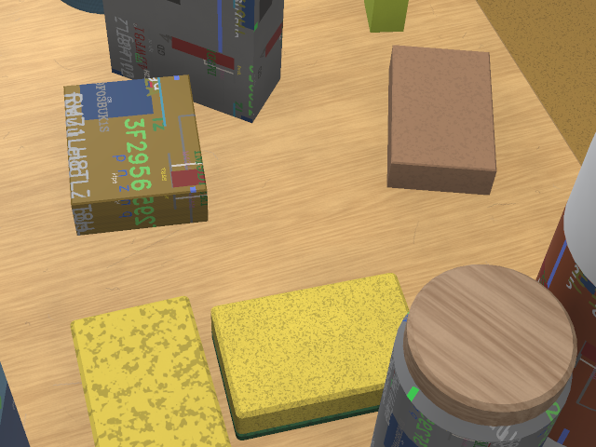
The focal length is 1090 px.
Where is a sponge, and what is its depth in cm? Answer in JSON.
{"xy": [307, 353], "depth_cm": 51.6}
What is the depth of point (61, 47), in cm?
66.5
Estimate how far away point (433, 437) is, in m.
0.40
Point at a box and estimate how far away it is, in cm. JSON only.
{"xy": [440, 120], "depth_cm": 61.3}
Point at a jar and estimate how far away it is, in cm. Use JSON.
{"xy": [478, 363], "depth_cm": 38.4}
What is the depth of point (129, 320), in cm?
51.7
